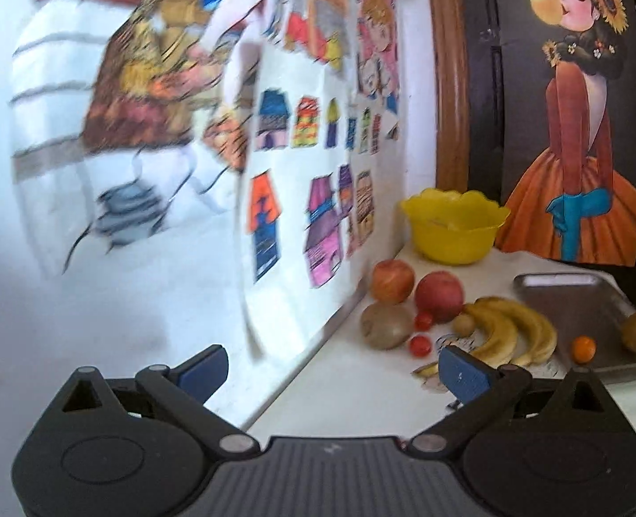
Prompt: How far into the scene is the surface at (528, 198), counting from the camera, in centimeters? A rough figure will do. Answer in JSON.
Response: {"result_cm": 82}

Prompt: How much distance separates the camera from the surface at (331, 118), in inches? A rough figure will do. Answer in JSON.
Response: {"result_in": 13}

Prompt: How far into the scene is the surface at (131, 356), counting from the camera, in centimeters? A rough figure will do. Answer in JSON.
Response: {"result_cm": 15}

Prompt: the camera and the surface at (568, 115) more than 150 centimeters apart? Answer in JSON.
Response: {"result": false}

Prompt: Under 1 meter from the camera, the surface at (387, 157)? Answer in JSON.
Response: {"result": true}

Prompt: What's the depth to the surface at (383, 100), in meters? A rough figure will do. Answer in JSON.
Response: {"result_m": 0.51}

